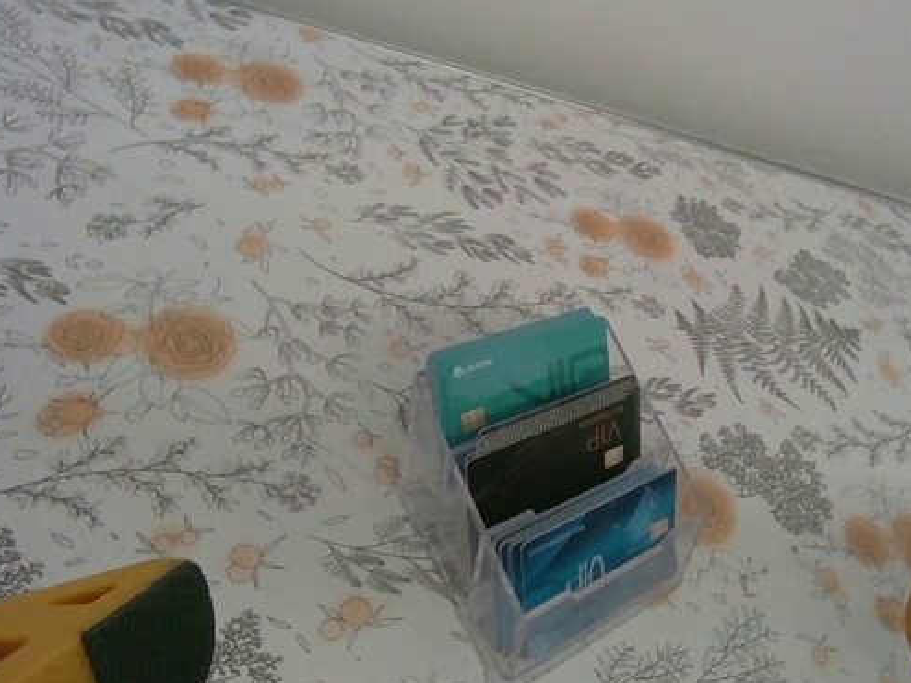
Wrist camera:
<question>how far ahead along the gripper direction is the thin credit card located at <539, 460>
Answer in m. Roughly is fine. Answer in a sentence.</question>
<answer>The fingertips would draw even with the thin credit card located at <539, 460> after a forward move of 0.17 metres.</answer>
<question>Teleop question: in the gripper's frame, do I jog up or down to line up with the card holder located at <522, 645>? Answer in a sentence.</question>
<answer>To aim directly at the card holder located at <522, 645>, the end effector must shift, in its own frame, down.</answer>
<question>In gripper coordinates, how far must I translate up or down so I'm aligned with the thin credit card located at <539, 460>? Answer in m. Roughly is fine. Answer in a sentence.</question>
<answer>The up/down offset of the thin credit card located at <539, 460> from the tool axis, in gripper coordinates, is 0.11 metres down.</answer>
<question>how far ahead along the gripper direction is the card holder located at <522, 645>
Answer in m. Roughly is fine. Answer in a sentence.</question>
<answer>The fingertips would draw even with the card holder located at <522, 645> after a forward move of 0.13 metres.</answer>
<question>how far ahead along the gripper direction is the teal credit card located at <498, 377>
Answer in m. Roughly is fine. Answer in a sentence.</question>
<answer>The fingertips would draw even with the teal credit card located at <498, 377> after a forward move of 0.19 metres.</answer>
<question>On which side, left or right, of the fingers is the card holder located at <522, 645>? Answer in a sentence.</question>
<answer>In this image, the card holder located at <522, 645> sits on the gripper's left.</answer>
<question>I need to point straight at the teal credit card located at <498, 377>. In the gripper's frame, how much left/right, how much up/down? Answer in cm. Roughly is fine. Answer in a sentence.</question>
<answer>The sideways and vertical offset from the gripper's axis to the teal credit card located at <498, 377> is 2 centimetres to the left and 8 centimetres down.</answer>
